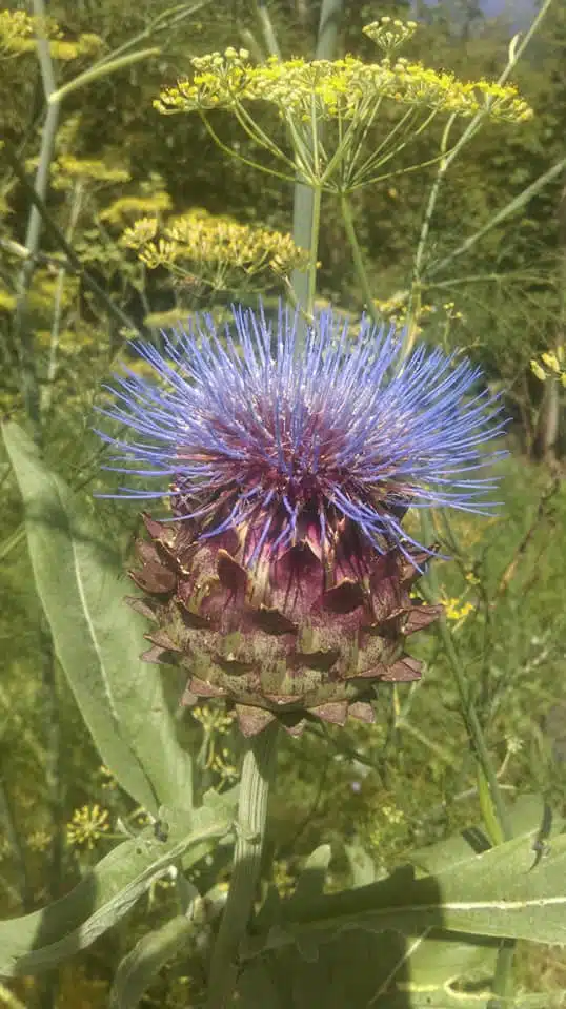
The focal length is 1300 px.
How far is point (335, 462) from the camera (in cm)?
37.1
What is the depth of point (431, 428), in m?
0.38
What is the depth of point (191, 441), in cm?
37.6
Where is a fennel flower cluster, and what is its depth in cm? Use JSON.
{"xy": [338, 85], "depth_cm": 42.1}
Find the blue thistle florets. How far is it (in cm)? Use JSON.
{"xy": [304, 431], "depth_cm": 37.8}
